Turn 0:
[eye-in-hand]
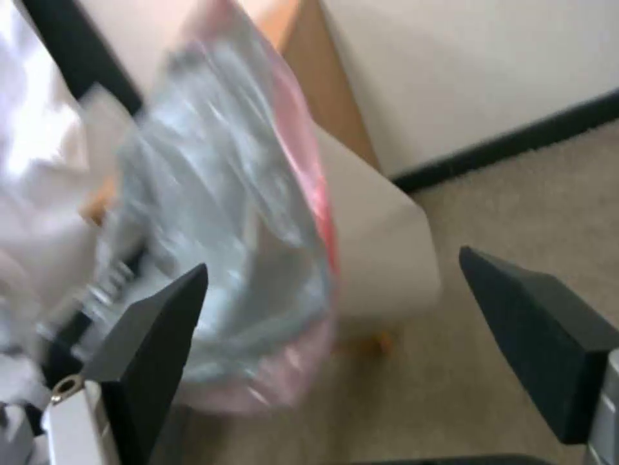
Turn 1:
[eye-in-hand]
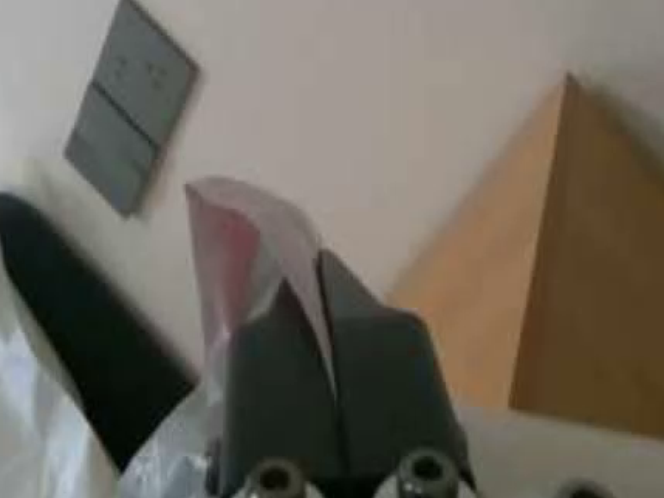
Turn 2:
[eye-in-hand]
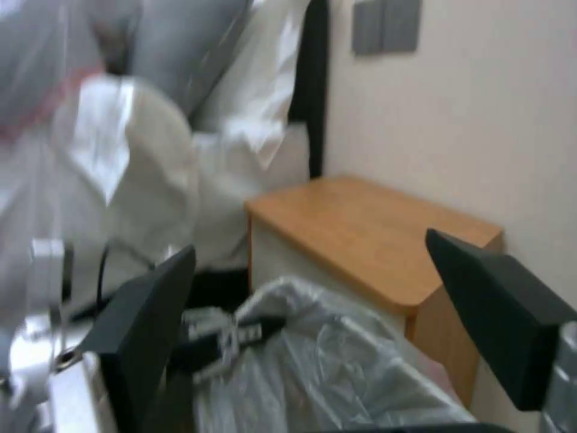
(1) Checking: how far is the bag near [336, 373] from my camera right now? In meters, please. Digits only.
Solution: 0.281
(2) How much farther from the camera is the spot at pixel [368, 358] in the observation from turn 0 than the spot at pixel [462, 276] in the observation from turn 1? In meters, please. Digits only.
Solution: 0.106
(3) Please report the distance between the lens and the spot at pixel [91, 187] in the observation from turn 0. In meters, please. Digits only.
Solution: 0.617
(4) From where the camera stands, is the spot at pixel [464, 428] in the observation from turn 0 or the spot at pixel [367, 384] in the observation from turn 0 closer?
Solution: spot at pixel [464, 428] in the observation from turn 0
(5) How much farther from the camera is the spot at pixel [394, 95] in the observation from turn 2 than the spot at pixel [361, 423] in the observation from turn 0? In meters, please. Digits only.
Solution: 0.109
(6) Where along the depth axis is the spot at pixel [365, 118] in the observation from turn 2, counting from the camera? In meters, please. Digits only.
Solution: 0.747
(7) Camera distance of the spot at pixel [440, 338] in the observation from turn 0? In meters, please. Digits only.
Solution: 0.575
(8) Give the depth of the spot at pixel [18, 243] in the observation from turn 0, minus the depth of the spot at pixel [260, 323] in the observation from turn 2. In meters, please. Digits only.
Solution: 0.165
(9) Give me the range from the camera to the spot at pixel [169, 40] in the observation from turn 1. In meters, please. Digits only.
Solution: 0.687
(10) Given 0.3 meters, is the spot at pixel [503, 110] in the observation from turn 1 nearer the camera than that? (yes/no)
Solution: No.
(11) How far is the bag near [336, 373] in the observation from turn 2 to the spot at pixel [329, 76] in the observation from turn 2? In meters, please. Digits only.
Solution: 0.676
